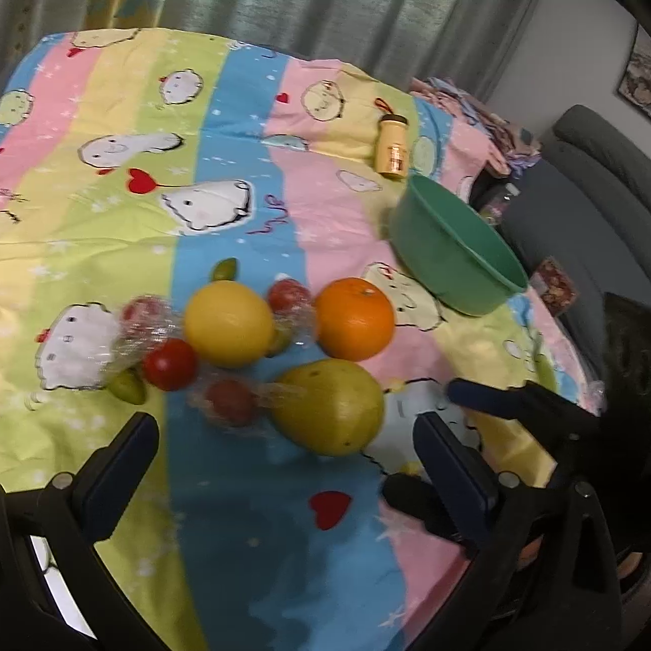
1. Which object, the lemon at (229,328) or the red fruit at (171,364), has the smaller real-world dimensions?
A: the red fruit B: the lemon
A
2. the move from the lemon at (229,328) to the red fruit at (171,364) in camera left/right, up/down, forward/back?
A: 3.3 centimetres to the right, 2.1 centimetres up, 0.8 centimetres back B: 3.3 centimetres to the left, 2.1 centimetres down, 0.8 centimetres back C: 3.3 centimetres to the right, 2.1 centimetres down, 0.8 centimetres back D: 3.3 centimetres to the left, 2.1 centimetres up, 0.8 centimetres back
B
